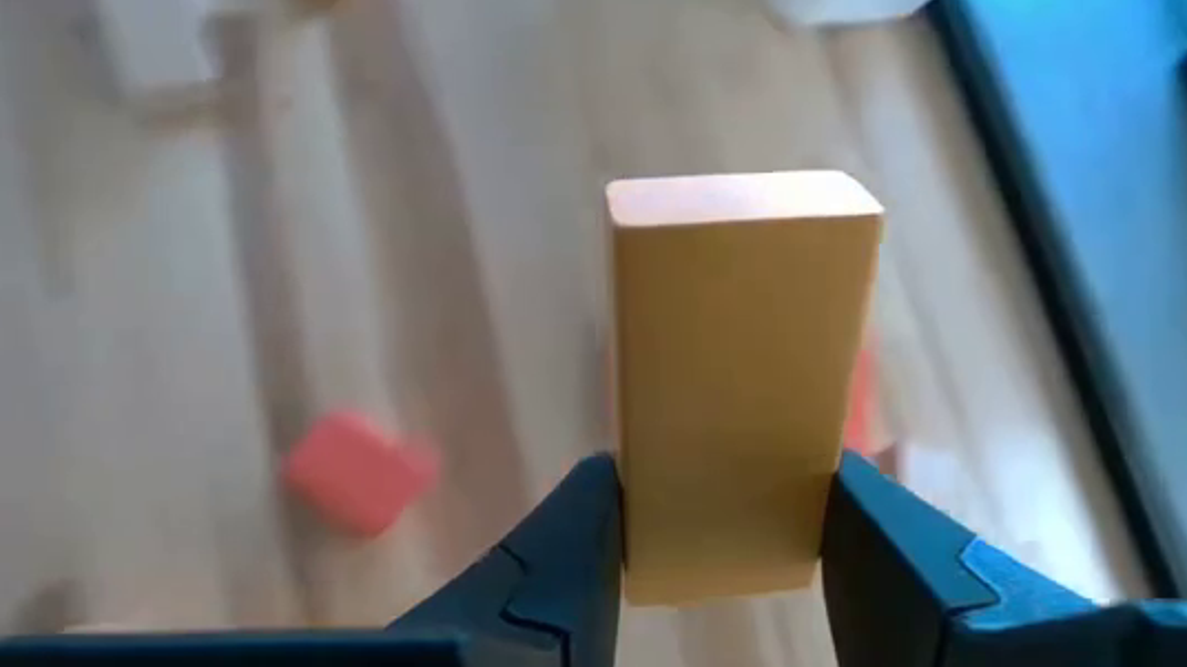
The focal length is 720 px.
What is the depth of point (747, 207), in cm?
7.8
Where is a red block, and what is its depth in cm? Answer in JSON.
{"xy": [357, 473], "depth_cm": 23.6}
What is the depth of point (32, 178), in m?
0.239
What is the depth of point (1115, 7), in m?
2.278
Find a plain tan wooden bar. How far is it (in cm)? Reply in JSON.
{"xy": [747, 247], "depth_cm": 7.7}
